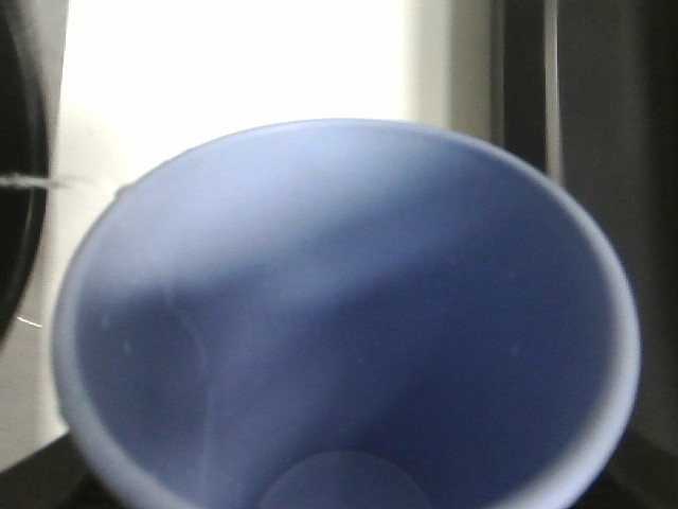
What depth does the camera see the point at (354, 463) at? About 15 centimetres
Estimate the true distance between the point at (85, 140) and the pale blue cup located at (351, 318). About 33 centimetres
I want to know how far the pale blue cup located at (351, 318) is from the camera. About 14 centimetres
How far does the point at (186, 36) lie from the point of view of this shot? About 38 centimetres
